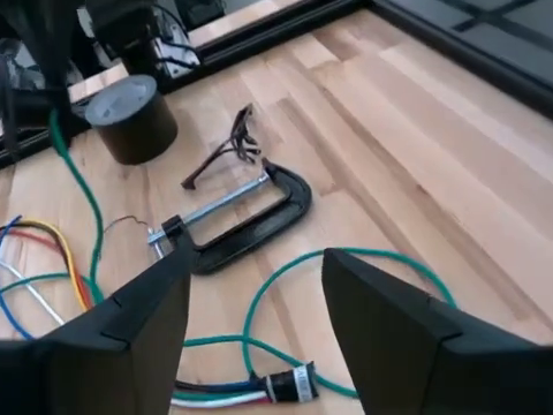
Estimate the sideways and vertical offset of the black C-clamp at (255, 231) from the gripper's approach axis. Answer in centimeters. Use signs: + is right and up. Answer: (2.1, -9.9)
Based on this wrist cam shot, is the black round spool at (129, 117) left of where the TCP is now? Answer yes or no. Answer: yes
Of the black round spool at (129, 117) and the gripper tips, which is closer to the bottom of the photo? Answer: the gripper tips
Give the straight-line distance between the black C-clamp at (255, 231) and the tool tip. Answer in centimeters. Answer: 26.2
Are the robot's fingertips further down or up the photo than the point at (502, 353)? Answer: up
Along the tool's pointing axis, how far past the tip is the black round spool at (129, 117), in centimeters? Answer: 37.5
